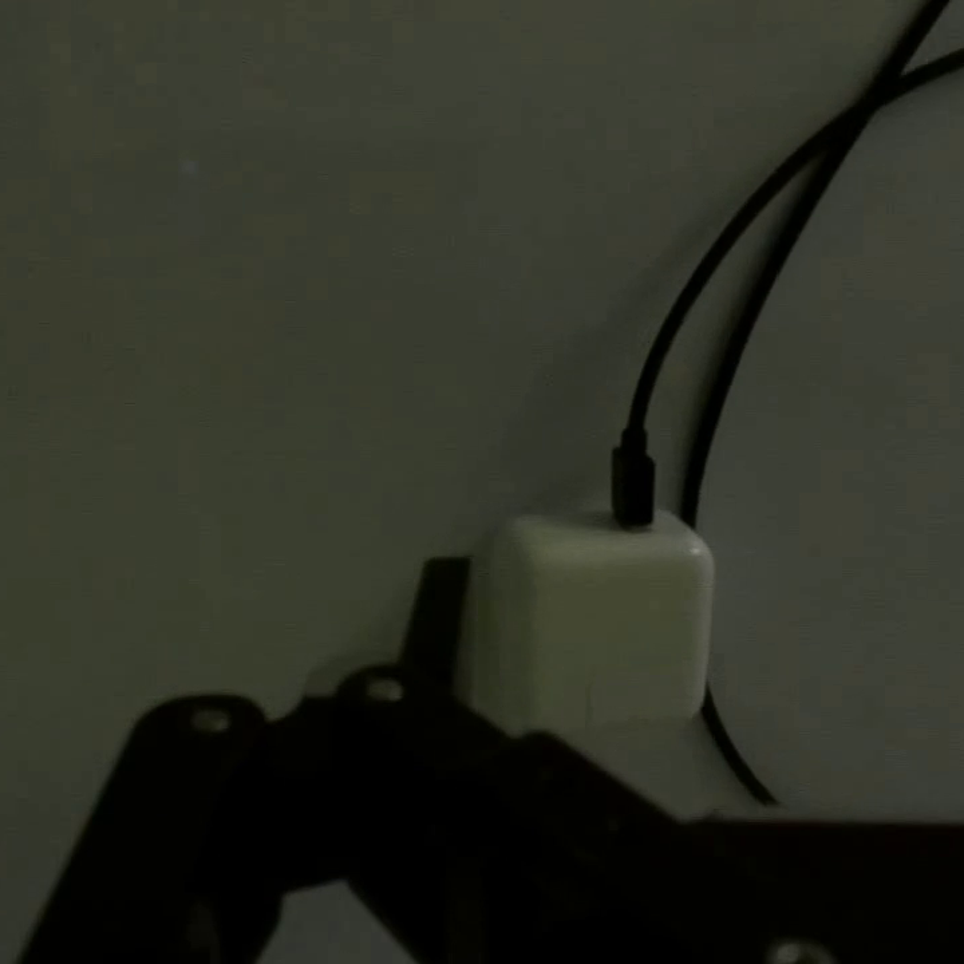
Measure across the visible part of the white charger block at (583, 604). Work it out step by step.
True span ≈ 4.3 cm
Edge pixels: (581, 515), (588, 726)
Span in the image = sqrt((588 - 581)^2 + (726 - 515)^2) = 211 px
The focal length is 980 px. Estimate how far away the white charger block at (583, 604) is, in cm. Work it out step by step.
Depth = focal length * true span / span in the image = 980 * 4.3 / 211 = 20.0 cm
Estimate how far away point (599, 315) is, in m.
0.212
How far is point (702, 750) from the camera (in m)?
0.251
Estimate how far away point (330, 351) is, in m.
0.200
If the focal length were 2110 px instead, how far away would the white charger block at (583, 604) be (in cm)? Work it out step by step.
Depth = focal length * true span / span in the image = 2110 * 4.3 / 211 = 43.0 cm
